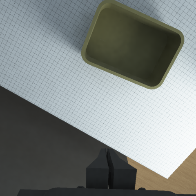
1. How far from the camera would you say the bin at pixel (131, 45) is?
Around 46.7 cm.
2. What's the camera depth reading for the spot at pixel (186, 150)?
Looks like 56.6 cm.
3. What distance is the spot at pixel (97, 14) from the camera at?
37.3 cm or so.
